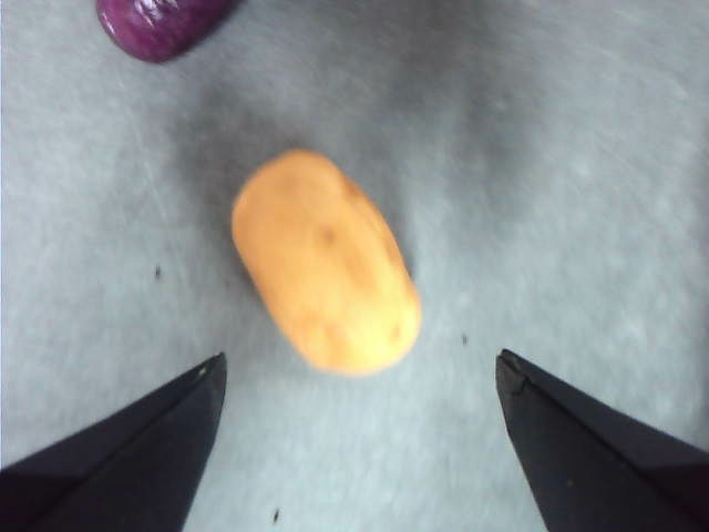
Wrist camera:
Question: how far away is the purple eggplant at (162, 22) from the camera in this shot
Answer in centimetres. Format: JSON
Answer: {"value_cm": 18.8}

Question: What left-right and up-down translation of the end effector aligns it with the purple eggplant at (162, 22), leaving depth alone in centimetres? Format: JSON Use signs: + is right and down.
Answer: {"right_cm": -7.5, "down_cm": -9.1}

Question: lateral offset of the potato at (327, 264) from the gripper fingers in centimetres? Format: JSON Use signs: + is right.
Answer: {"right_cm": -1.3}

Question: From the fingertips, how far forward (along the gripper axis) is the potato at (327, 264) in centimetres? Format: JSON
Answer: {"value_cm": 5.4}

